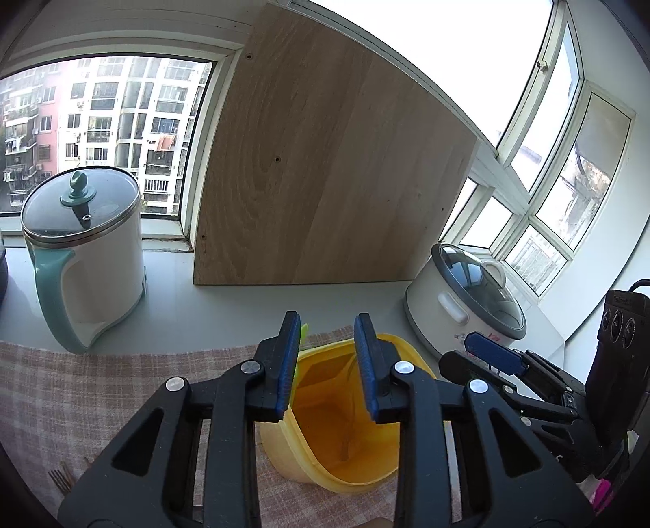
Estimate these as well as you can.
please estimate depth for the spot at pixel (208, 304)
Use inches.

13 in.

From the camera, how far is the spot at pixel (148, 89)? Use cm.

24 cm.

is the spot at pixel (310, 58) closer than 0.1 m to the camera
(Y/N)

N.

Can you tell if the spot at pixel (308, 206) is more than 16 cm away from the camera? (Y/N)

Y.

